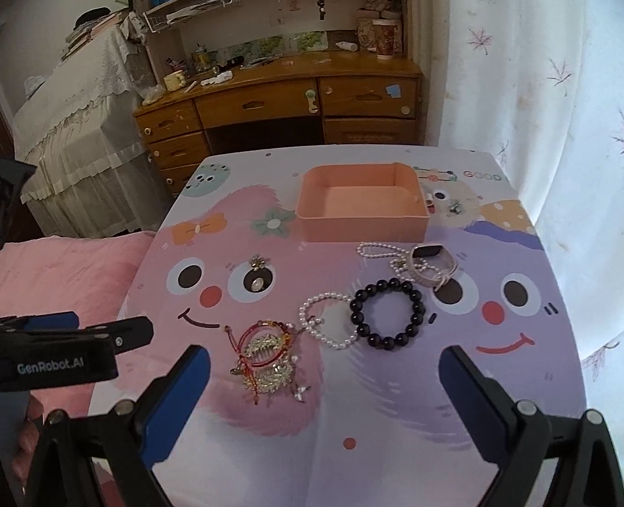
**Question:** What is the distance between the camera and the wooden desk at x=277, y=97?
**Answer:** Around 89.6 cm.

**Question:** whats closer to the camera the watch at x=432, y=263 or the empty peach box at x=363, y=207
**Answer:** The watch.

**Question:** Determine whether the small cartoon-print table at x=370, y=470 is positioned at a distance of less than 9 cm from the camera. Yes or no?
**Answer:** No.

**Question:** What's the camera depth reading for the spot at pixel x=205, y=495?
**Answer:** Around 20.0 cm.

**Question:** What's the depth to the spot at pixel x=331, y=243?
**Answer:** Around 39.5 cm.

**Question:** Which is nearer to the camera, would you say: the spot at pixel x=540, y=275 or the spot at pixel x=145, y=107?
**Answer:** The spot at pixel x=540, y=275.

